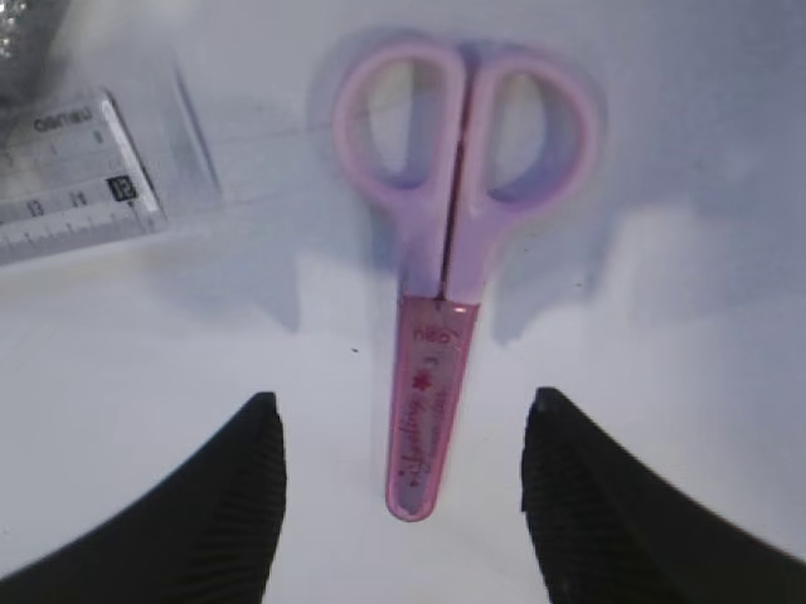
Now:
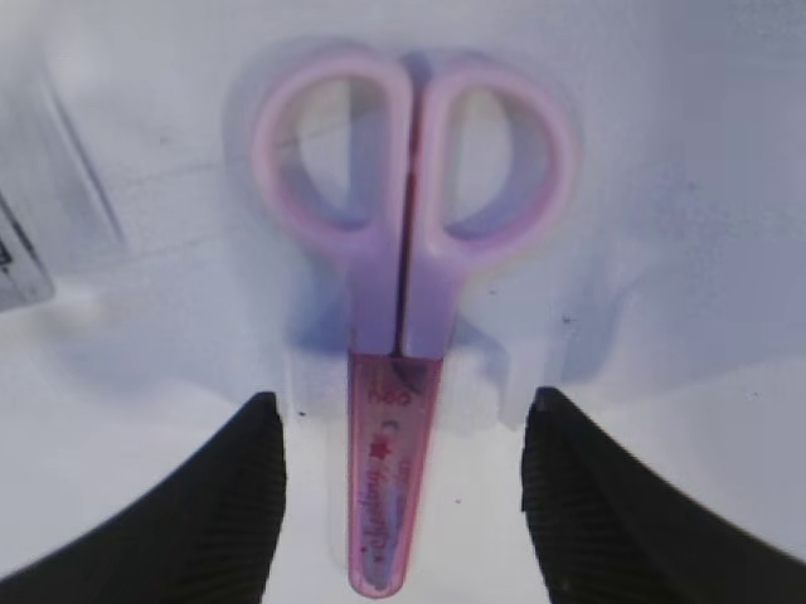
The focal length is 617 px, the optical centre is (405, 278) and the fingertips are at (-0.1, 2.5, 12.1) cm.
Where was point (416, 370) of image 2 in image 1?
[456, 313]
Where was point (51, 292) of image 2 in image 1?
[165, 225]
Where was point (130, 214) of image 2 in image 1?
[226, 169]
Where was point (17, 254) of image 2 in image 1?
[142, 191]
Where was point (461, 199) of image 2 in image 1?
[501, 167]
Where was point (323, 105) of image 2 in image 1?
[390, 83]
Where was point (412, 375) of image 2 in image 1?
[452, 318]
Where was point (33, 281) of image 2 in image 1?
[151, 214]
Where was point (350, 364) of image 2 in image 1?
[399, 305]
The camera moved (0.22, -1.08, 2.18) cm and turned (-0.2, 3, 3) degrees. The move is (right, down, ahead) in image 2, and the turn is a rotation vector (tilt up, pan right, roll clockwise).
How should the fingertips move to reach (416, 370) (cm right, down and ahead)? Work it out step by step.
Match in image 1: (456, 313)
Lens distortion: small
Without the rotation = (456, 313) rotated by (0.2, -3, -3) degrees = (425, 309)
Disparity in y = 309 - 370 = -61 px
Pixels from centre = 309 - 278 = 31 px
Depth = (focal length * move down - pixels from centre * move ahead) / disparity = (617 * (-1.08) - 31 * 2.18) / (-61) = (-666.36 - 67.58) / (-61) = -733.94 / (-61) = 12.0 cm
Right of the camera = (x - centre x) * depth / focal length = (416 - 405) * 12.0 / 617 = 0.2 cm
Down from the camera = (y - centre y) * depth / focal length = (370 - 278) * 12.0 / 617 = 1.8 cm
From the fingertips = (right, down, depth) - fingertips = (0.2, 1.8, 12.0) - (-0.1, 2.5, 12.1) = (0.3, -0.7, -0.1) cm
Between the fingers? yes
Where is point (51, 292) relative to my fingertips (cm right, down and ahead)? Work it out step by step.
Match in image 1: (165, 225)
Lens distortion: small
Without the rotation = (165, 225) rotated by (0.2, -3, -3) degrees = (124, 235)
Disparity in x = 124 - 51 = 73 px
Pixels from centre = 124 - 405 = -281 px
Depth = (focal length * move right - pixels from centre * move ahead) / disparity = (617 * 0.22 - (-281) * 2.18) / 73 = (135.74 - (-612.58)) / 73 = 748.32 / 73 = 10.3 cm
Right of the camera = (x - centre x) * depth / focal length = (51 - 405) * 10.3 / 617 = -5.9 cm
Down from the camera = (y - centre y) * depth / focal length = (292 - 278) * 10.3 / 617 = 0.2 cm
From the fingertips = (right, down, depth) - fingertips = (-5.9, 0.2, 10.3) - (-0.1, 2.5, 12.1) = (-5.8, -2.3, -1.8) cm
Between the fingers? no
